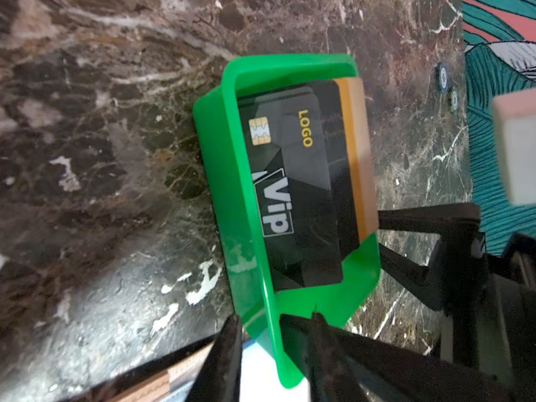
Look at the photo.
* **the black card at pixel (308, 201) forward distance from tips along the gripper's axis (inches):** 2.1
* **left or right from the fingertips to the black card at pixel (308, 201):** right
